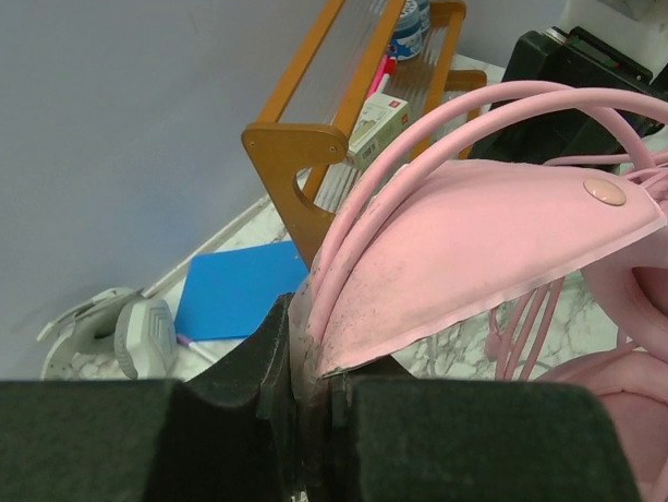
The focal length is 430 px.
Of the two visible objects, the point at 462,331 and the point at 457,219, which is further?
the point at 462,331

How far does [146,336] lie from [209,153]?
0.292 metres

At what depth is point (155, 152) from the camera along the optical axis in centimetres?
61.0

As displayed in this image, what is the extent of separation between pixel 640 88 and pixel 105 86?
544mm

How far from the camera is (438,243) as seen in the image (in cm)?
9.8

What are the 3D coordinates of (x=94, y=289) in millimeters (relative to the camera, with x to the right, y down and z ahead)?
(-375, 61, 666)

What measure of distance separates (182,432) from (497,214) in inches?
3.43

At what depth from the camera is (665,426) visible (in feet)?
0.577

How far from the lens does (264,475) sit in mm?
62

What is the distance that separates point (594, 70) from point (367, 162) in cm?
35.6

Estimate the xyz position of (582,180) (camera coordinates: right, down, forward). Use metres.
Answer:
(0.064, -0.018, 0.109)

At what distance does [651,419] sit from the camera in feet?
0.588

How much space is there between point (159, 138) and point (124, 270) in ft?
0.742

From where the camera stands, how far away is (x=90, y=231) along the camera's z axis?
2.006 ft

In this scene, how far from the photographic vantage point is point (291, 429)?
8.3 centimetres

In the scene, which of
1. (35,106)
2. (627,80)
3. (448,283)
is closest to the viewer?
(448,283)

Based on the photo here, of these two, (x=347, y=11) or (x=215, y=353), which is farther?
(x=215, y=353)

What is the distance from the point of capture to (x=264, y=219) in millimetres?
773

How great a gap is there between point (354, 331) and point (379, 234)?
2.6 cm

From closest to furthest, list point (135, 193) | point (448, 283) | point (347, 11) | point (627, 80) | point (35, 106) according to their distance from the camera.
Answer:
point (448, 283) → point (627, 80) → point (35, 106) → point (347, 11) → point (135, 193)

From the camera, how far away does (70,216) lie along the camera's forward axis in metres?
0.578

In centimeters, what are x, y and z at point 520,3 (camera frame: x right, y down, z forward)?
(34.6, -45.9, 78.3)

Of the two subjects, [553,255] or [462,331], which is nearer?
[553,255]
